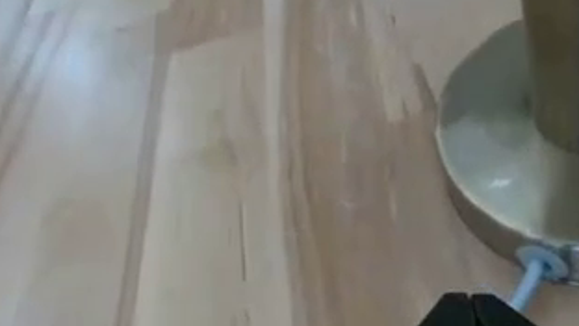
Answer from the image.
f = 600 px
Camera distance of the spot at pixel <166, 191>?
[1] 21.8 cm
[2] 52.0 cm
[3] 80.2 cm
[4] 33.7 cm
1
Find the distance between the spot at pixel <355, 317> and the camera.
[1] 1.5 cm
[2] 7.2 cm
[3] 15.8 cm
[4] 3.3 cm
3
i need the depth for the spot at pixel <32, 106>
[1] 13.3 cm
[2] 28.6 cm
2
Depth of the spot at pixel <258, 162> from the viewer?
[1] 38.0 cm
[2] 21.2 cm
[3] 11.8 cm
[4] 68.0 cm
2
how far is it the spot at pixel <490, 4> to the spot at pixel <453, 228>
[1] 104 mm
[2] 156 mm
1
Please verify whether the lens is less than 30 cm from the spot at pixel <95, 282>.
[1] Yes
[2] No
1
